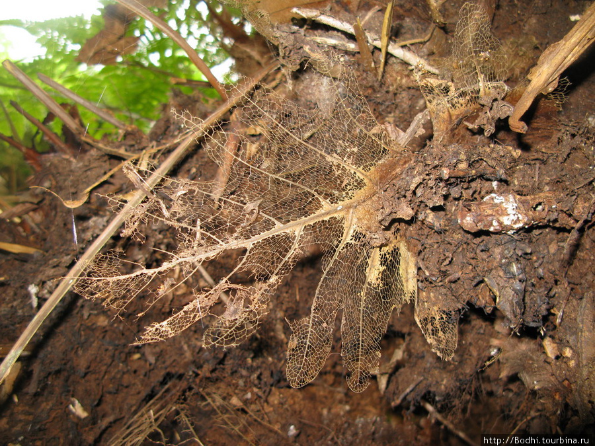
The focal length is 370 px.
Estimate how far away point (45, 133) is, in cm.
23.2
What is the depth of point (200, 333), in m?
0.221
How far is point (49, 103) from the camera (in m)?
0.230
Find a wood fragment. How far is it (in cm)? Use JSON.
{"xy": [371, 38], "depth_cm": 20.0}
